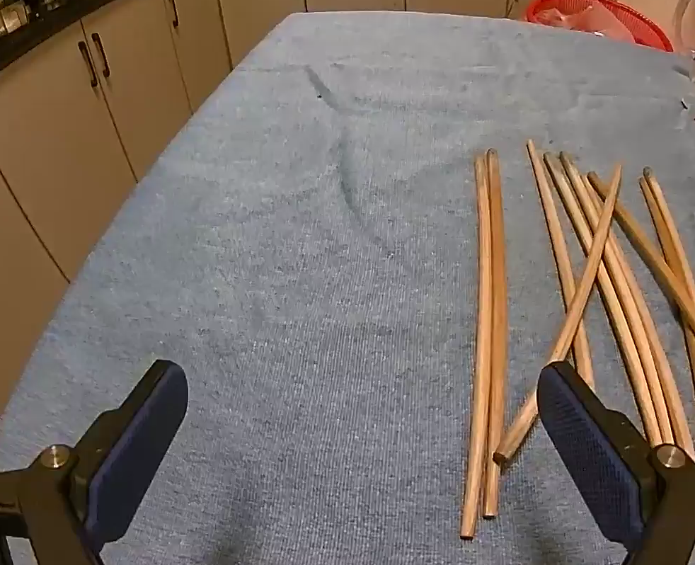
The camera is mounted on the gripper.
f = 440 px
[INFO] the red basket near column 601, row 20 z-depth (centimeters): 58
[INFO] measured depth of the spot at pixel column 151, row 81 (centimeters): 112
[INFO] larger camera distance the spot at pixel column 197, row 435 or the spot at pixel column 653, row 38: spot at pixel column 653, row 38
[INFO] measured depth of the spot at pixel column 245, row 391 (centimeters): 18
